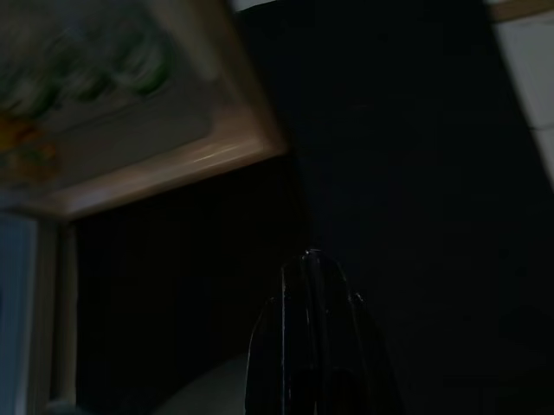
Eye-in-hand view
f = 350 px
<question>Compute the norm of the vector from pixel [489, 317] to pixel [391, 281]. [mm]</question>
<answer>Best guess: 105mm.</answer>
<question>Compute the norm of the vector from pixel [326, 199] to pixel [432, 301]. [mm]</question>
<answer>Best guess: 169mm.</answer>
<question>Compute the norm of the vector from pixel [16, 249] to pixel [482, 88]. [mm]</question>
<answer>Best guess: 647mm.</answer>
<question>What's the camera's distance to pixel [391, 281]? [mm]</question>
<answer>It's 404mm away.</answer>
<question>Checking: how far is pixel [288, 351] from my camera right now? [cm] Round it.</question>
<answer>I'd say 7cm.</answer>
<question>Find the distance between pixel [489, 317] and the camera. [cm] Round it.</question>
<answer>37cm or so.</answer>
